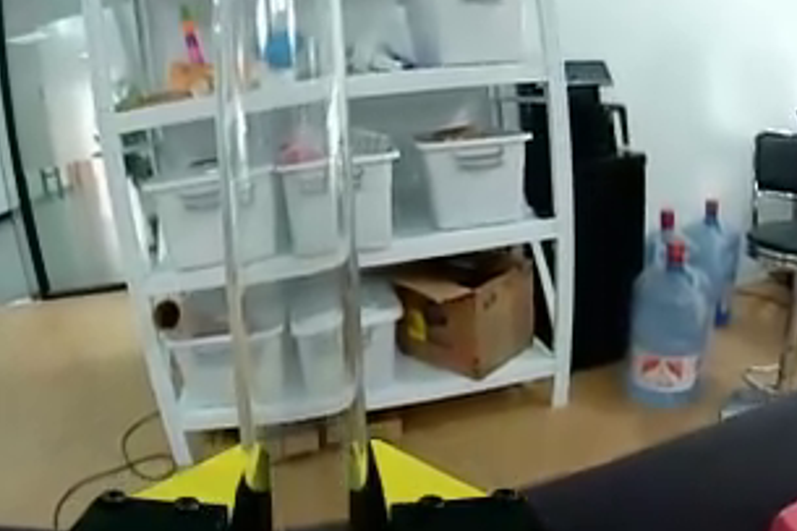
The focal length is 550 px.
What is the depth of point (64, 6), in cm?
280.4
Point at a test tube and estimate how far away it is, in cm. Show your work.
Location: (283, 111)
Edge pixels: (229, 308), (360, 301)
Size in the image = √((360 − 229)² + (308 − 301)²) = 131 px
Real size ≈ 2.3 cm
Distance = focal length × real size / size in the image = 550 × 2.3 / 131 = 9.7 cm
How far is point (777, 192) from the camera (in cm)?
113.0
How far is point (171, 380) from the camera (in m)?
1.436
